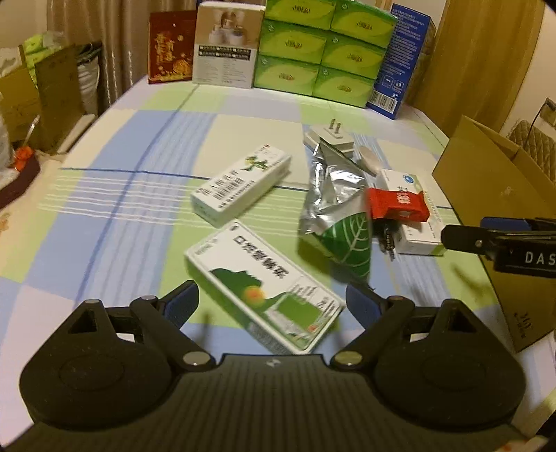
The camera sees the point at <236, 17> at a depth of 38.8 cm.
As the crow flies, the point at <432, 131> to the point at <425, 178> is 29.9 cm.
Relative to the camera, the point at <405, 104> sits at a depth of 66.3 cm.
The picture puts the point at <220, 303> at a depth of 18.8 cm.
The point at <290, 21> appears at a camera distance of 39.8 cm.
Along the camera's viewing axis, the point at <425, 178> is 39.2 cm out.
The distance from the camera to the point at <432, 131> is 57.5 cm.
